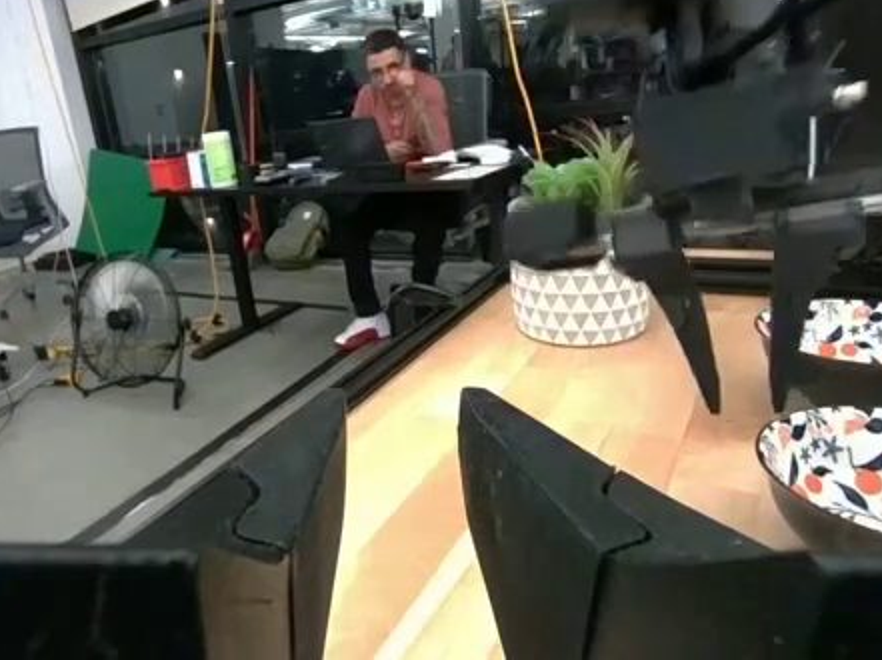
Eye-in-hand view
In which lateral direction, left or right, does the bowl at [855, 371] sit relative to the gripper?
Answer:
Right.
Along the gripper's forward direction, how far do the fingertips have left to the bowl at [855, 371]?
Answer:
26.6 cm.
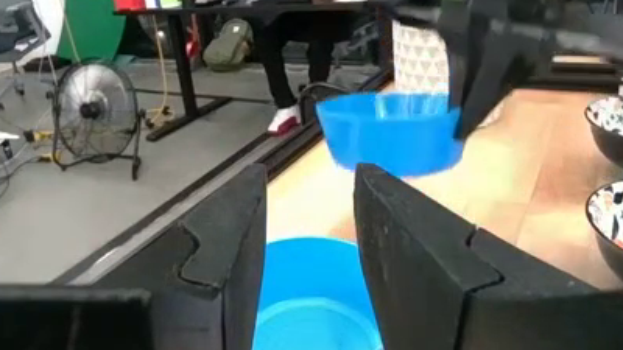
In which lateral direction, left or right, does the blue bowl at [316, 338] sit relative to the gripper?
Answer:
Right.
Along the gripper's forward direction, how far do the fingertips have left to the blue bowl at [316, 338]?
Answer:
15.8 cm.
